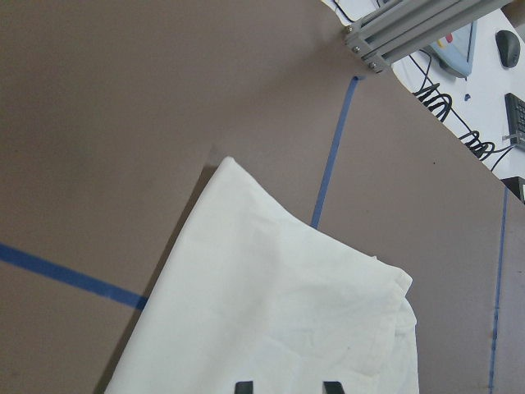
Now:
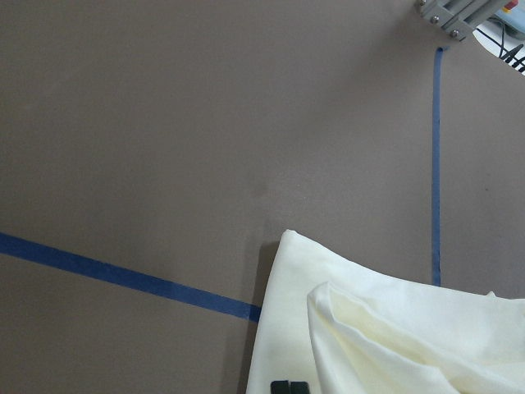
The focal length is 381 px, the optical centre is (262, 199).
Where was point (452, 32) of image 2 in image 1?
[370, 64]
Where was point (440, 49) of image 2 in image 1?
[356, 78]
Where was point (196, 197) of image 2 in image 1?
[78, 185]
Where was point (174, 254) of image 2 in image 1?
[44, 236]
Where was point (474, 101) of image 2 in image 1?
[376, 131]
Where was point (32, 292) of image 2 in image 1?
out of view
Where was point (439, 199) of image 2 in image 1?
[319, 216]
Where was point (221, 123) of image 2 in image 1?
[118, 118]
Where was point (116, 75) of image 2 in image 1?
[16, 56]
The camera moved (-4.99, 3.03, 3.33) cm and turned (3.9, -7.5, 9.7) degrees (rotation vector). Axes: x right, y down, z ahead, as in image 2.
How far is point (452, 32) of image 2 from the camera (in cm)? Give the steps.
In image 1: (370, 64)
Lens distortion: small
Corrected for the turn = (370, 64) rotated by (-3.9, 7.5, -9.7) degrees = (400, 67)
Shift in x = 400 - 452 = -52 px
Pixels from centre = 400 - 262 = 138 px
Depth = (focal length * move right - pixels from centre * move ahead) / shift = (381 * (-4.99) - 138 * 3.33) / (-52) = (-1901.19 - 459.54) / (-52) = -2360.73 / (-52) = 45.4 cm
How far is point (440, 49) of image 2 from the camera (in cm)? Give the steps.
In image 1: (356, 78)
Lens distortion: small
Corrected for the turn = (356, 78) rotated by (-3.9, 7.5, -9.7) degrees = (388, 83)
Shift in x = 388 - 440 = -52 px
Pixels from centre = 388 - 262 = 126 px
Depth = (focal length * move right - pixels from centre * move ahead) / shift = (381 * (-4.99) - 126 * 3.33) / (-52) = (-1901.19 - 419.58) / (-52) = -2320.77 / (-52) = 44.6 cm
